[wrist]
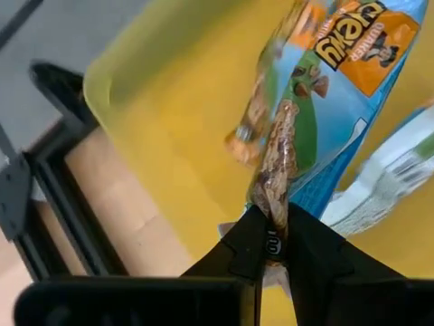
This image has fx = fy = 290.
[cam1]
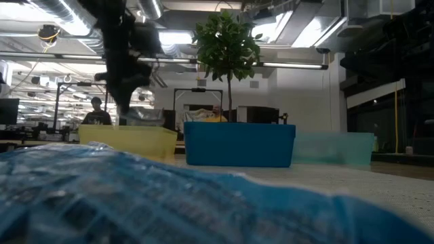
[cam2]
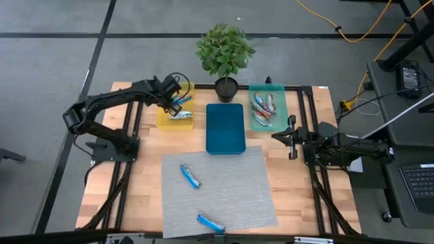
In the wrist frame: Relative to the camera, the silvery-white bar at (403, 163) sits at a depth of 17.6 cm.
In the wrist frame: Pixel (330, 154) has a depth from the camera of 10.3 cm.
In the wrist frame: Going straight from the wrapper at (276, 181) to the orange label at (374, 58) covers 6.0 cm.
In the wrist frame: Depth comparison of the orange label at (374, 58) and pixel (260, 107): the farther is pixel (260, 107).
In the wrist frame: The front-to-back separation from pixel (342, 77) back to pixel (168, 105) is 15.7 cm.
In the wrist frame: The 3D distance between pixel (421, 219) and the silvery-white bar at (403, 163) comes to 5.3 cm.
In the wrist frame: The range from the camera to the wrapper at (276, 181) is 9.3 cm.
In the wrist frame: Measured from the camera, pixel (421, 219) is 19.7 cm away.
